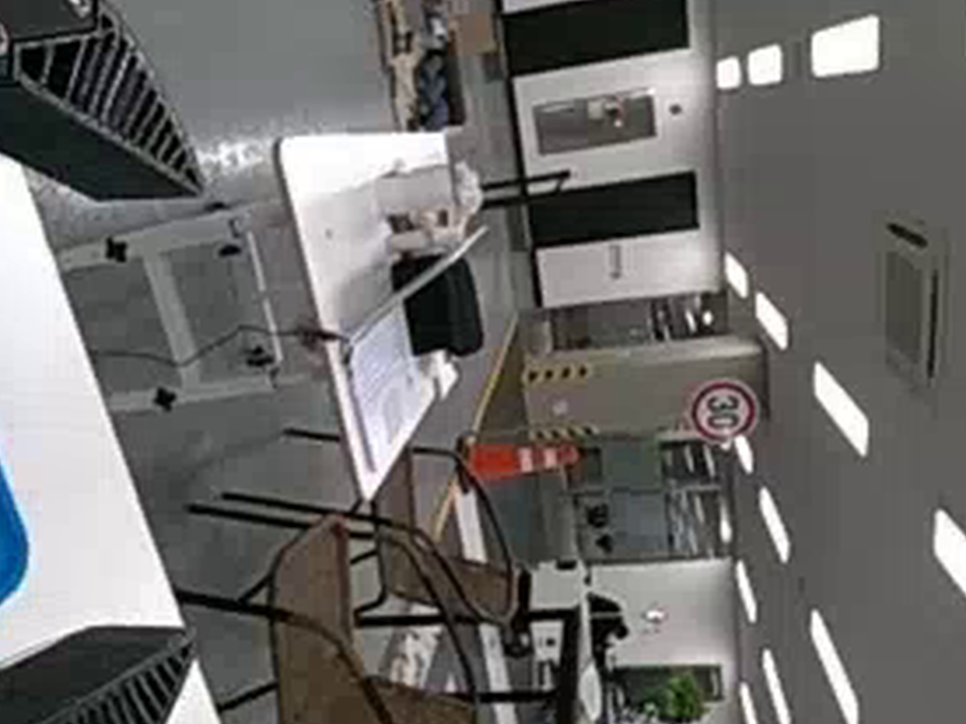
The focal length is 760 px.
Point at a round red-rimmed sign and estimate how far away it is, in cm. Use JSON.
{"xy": [726, 403], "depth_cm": 502.2}
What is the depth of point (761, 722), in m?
9.306
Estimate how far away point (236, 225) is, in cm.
124.5
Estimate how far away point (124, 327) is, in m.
1.813
